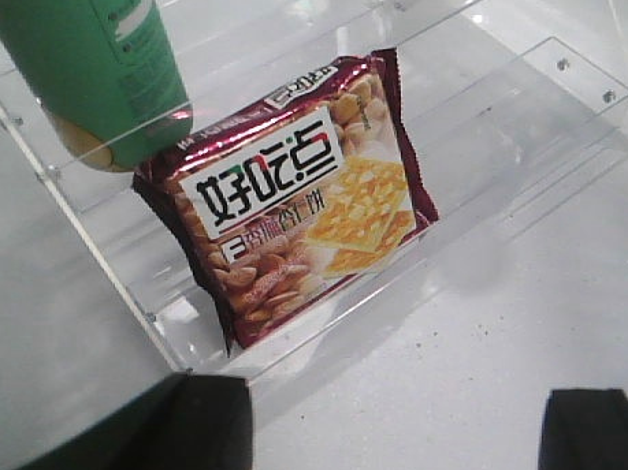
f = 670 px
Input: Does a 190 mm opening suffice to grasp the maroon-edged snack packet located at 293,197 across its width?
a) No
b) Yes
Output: b
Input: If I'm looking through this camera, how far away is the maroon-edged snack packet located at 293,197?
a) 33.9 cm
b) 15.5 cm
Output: a
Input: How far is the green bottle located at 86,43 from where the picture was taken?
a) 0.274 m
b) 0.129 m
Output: a
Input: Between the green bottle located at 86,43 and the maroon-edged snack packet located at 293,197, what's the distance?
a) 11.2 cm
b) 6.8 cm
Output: a
